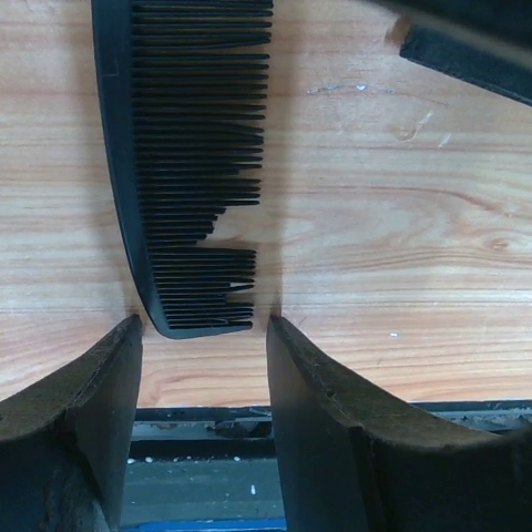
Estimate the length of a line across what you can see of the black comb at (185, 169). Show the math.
Physical span ≈ 3.5 cm
Edges: (110, 169), (256, 169)
Span in the image = 256 - 110 = 146 px
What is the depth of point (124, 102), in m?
0.104
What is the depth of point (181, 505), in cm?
23.2
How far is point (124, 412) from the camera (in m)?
0.109
